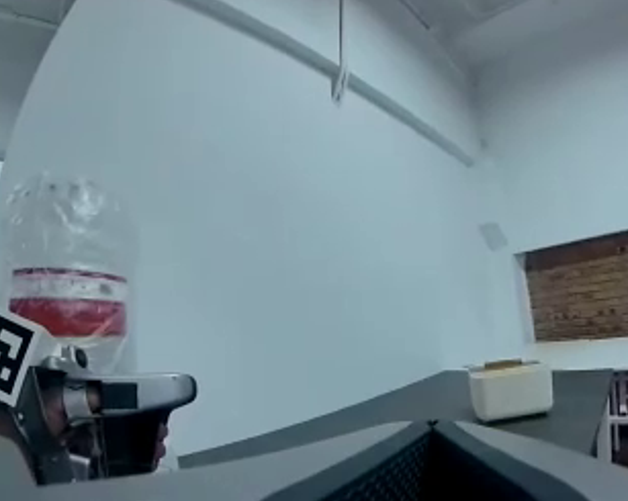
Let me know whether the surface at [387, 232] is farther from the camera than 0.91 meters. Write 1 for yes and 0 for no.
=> 1
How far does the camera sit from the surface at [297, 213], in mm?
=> Its depth is about 1089 millimeters.
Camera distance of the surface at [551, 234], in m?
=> Estimated at 1.596 meters.
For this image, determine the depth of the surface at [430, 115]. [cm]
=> Maybe 168.7 centimeters.
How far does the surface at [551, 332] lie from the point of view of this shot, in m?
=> Roughly 1.599 meters.
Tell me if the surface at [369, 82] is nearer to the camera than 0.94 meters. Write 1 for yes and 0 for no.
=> 0
